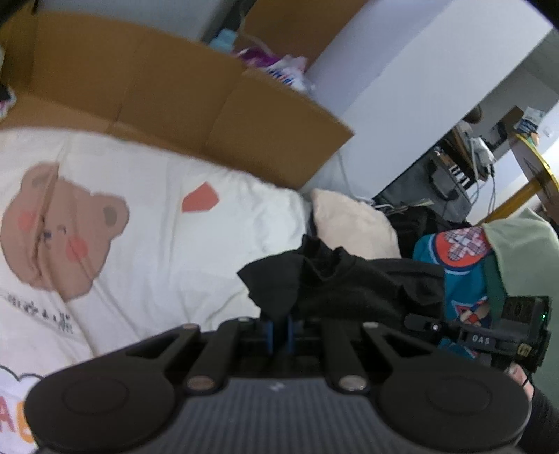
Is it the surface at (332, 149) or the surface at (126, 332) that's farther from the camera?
surface at (332, 149)
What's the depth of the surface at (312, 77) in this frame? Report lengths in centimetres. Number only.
59.7
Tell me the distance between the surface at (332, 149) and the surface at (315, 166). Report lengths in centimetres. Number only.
5.6
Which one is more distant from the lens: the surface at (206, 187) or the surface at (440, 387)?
surface at (206, 187)
